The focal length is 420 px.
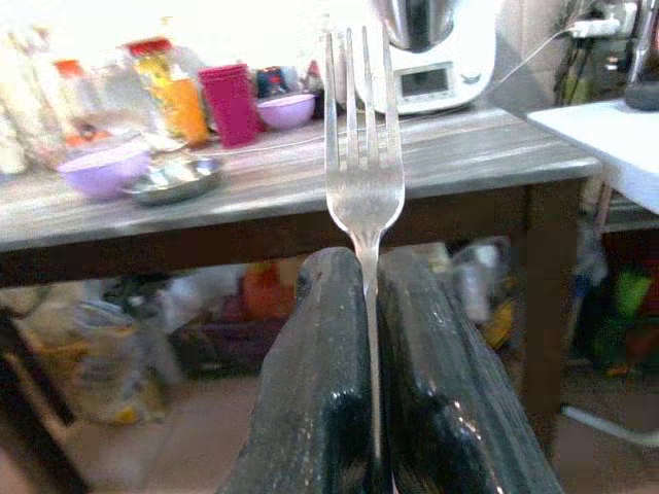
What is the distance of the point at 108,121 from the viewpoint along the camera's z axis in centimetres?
110.7

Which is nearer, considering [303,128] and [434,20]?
[434,20]

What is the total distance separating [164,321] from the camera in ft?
4.027

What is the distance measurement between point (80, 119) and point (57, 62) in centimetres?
17.2

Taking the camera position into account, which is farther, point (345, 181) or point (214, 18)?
point (214, 18)

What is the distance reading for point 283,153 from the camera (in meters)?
0.779

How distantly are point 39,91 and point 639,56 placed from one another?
1.427 meters

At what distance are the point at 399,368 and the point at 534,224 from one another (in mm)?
543

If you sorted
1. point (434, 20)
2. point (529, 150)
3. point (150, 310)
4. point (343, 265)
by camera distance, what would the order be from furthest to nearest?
point (150, 310)
point (434, 20)
point (529, 150)
point (343, 265)

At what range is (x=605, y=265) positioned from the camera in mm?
846

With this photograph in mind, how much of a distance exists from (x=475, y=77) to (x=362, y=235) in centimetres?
81.6

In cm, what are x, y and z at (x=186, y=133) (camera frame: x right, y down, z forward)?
(-31.4, -23.6, 93.1)

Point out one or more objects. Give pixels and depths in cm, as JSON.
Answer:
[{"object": "silver fork", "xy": [366, 193], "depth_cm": 12.3}]

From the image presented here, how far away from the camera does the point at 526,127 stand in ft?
2.149

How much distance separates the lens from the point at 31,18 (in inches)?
43.14

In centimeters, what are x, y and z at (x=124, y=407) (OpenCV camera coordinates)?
(-57.5, 47.3, 117.5)

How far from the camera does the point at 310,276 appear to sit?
88 millimetres

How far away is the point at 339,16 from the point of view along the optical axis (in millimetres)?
1062
